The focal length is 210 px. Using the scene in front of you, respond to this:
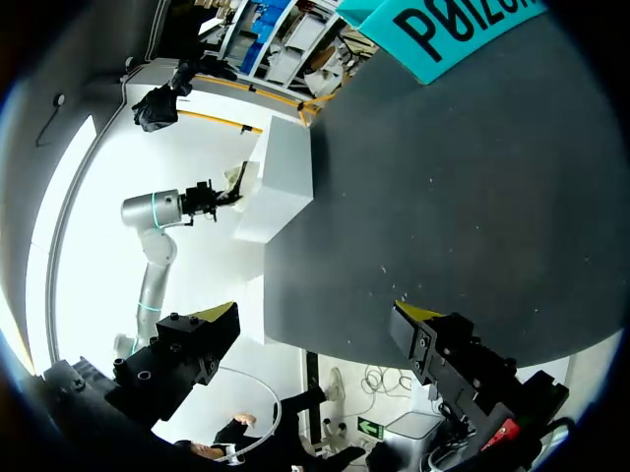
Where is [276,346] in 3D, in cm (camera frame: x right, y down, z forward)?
(-32.9, 93.0, 151.1)

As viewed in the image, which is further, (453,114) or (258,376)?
(258,376)

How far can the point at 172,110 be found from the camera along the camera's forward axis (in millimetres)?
1017

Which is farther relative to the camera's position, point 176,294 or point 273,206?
point 176,294

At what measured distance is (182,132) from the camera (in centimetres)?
151.6

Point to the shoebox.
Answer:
(464, 24)

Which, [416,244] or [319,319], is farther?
[319,319]

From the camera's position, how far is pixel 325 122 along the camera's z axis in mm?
557

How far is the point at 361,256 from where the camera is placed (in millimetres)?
348

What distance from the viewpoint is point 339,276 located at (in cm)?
39.2

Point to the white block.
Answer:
[285, 182]

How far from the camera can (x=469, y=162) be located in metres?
0.195

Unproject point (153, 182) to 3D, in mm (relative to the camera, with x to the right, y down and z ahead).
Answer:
(-1378, -432, 1322)

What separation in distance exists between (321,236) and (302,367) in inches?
62.35

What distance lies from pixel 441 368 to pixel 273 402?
1.933m

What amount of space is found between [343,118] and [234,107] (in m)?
1.950

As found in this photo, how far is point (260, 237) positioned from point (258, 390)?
4.631 feet

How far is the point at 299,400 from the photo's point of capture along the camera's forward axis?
43.80 inches

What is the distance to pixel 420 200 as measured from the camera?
260mm
